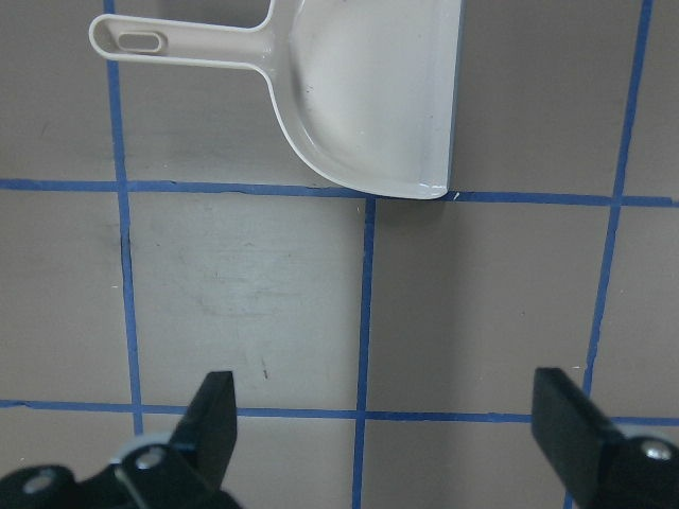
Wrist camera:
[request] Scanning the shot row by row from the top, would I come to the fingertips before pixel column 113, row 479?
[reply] Yes.
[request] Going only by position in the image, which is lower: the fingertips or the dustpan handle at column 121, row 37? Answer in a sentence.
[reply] The fingertips are lower in the image.
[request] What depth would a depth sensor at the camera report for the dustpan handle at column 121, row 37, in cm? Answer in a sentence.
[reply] The dustpan handle appears at a camera distance of 37.2 centimeters.
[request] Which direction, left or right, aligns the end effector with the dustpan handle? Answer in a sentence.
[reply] The dustpan handle lies to the gripper's left.
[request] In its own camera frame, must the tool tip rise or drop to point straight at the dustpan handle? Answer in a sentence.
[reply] The gripper, to aim squarely at the dustpan handle, must move in the image up.
